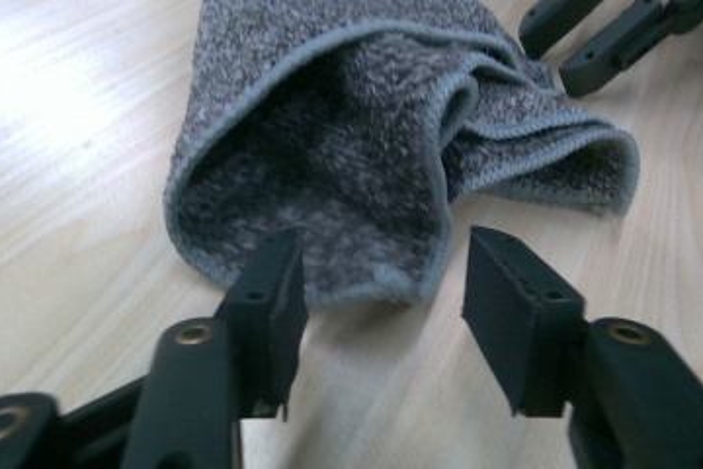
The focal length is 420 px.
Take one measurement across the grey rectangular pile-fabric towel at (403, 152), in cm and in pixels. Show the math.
True size ≈ 14.1 cm
Endpoints: (174, 152), (637, 152)
Size in the image = 637 − 174 = 463 px
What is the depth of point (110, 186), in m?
0.153
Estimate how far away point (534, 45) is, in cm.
19.6
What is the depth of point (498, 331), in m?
0.082
